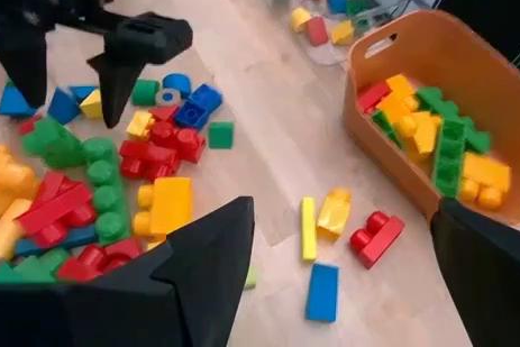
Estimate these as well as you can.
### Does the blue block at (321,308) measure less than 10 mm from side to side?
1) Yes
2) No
2)

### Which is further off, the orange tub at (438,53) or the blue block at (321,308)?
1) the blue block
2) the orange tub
2)

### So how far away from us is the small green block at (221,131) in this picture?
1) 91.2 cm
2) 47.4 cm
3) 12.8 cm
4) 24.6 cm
2)

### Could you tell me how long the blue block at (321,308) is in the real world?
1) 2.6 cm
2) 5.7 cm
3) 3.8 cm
2)

